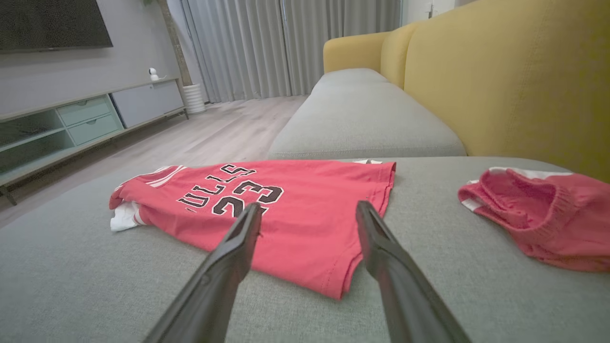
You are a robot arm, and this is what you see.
the spot at pixel (204, 64) range from camera	369.0 cm
the spot at pixel (238, 260) camera depth	7.9 cm
the spot at pixel (220, 36) distance from viewpoint	344.7 cm
estimated depth of the spot at pixel (486, 78)	54.4 cm
the spot at pixel (53, 47) vs the spot at pixel (84, 250) farther	the spot at pixel (53, 47)
the spot at pixel (482, 300) depth estimate	19.2 cm
